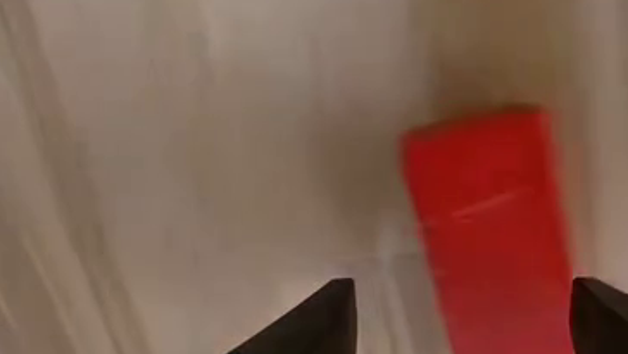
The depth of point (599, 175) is 5 in.
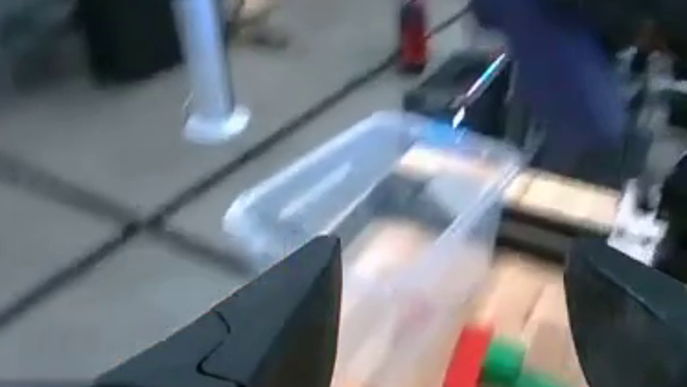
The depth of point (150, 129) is 116 in.
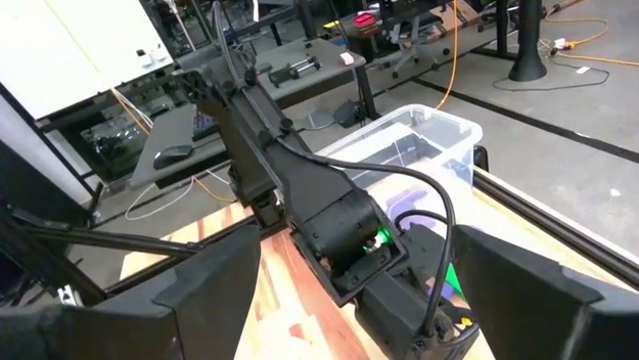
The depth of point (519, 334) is 3 in.
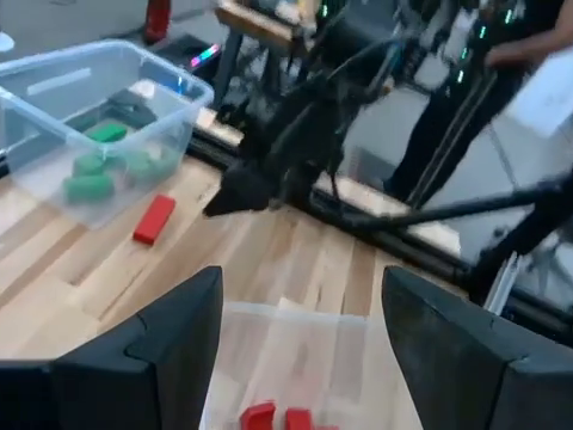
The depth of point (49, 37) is 99 in.
